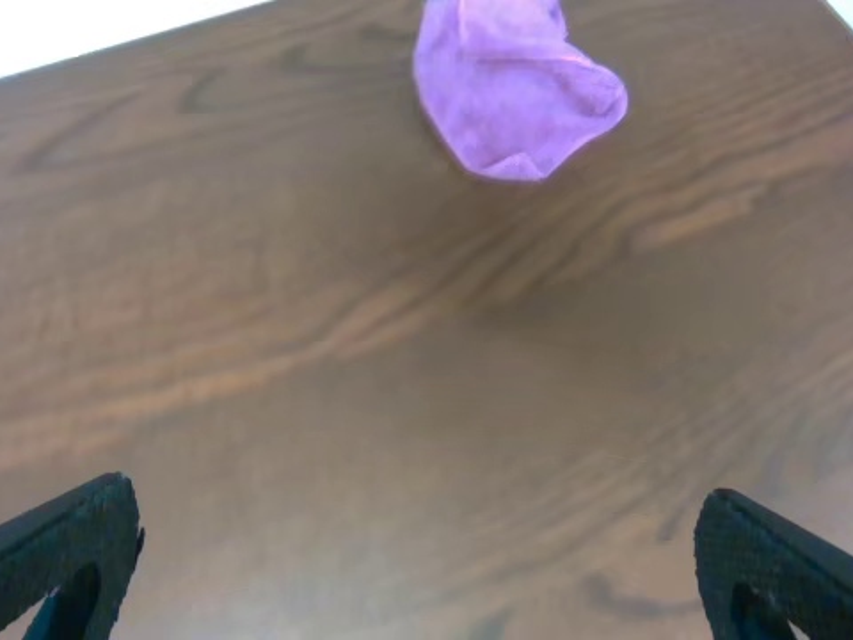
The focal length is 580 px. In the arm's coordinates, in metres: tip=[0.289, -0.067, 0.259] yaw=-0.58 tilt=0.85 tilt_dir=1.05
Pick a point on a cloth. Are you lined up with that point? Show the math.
Cloth: pixel (519, 98)
Going straight down, the gripper lands at: (441, 561)
Gap right in the image ≈ 0.061 m
Gap up in the image ≈ 0.310 m
Image right, in the arm's axes = (cos(yaw), sin(yaw)) = (cos(-0.58), sin(-0.58)) = (0.836, -0.548)
Image up, in the arm's axes = (-sin(yaw), cos(yaw)) = (0.548, 0.836)
Move = gap right × image right + gap up × image up = 0.061 × (0.836, -0.548) + 0.310 × (0.548, 0.836) = (0.221, 0.226) m
New position = tip + move = (0.289, -0.067) + (0.221, 0.226) = (0.510, 0.159) m
Length of the move = √(0.221² + 0.226²) = 0.316 m
Lined up (within 0.02 m)? 0.316 ≥ 0.02, so no
